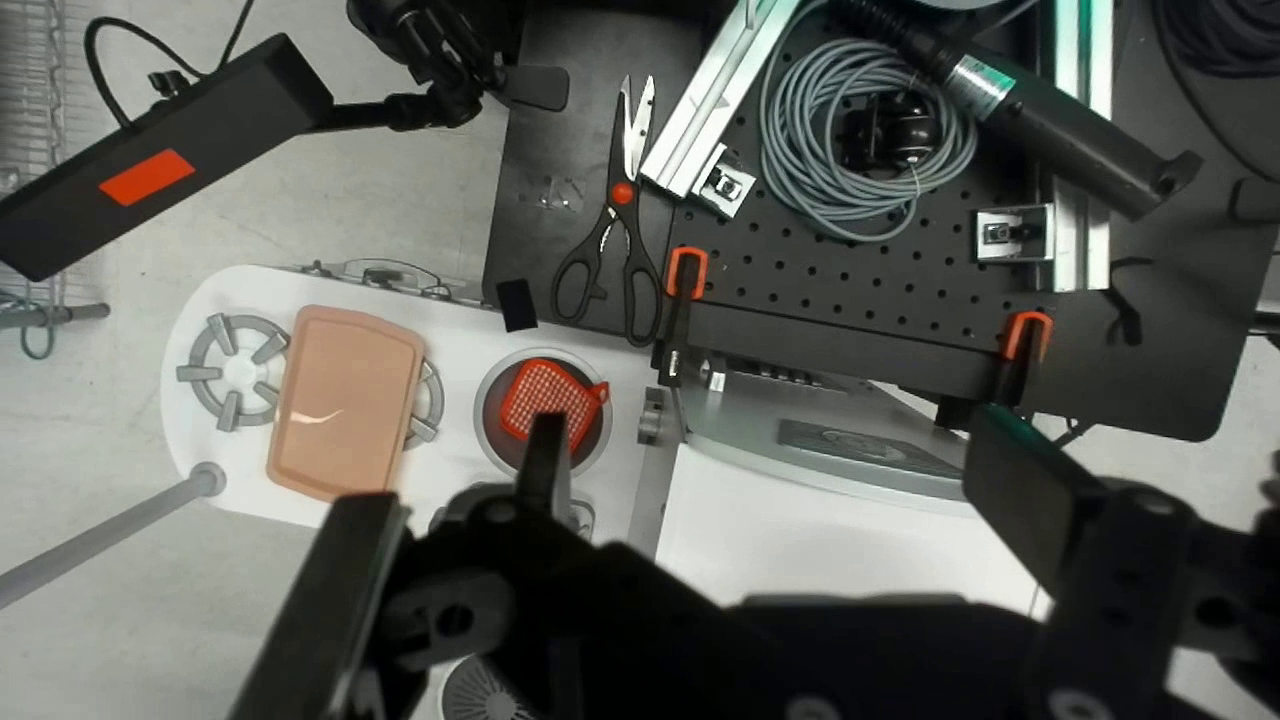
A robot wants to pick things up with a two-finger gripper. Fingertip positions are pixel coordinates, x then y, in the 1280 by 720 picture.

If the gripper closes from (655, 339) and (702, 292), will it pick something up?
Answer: No

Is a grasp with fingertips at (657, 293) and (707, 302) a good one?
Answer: Yes

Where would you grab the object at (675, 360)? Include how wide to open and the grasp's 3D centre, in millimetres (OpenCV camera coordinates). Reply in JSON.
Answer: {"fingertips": [[658, 309], [702, 317]], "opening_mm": 35, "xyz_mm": [33, -36, 575]}

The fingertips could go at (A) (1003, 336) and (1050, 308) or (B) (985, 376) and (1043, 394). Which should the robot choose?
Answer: B

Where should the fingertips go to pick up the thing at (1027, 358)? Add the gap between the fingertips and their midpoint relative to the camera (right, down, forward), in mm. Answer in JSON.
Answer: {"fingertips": [[999, 338], [1050, 351]], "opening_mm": 41, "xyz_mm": [301, -11, 570]}

